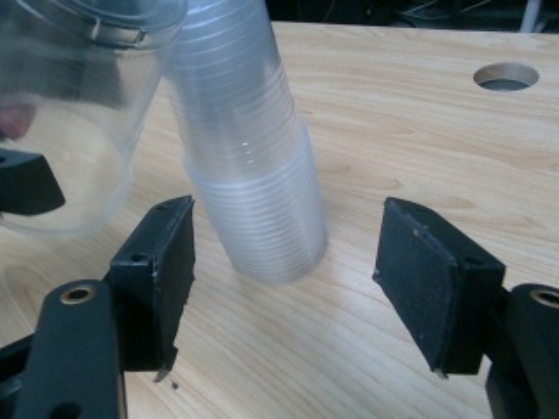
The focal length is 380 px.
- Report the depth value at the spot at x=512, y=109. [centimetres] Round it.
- Roughly 33 centimetres from the viewpoint.
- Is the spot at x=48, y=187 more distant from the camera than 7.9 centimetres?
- yes
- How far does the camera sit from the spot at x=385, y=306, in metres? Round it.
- 0.23 metres, roughly.
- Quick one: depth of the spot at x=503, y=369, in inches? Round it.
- The spot at x=503, y=369 sits about 3 inches away.
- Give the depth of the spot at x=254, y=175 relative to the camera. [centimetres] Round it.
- That's 18 centimetres.
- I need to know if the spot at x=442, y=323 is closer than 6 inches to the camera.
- yes
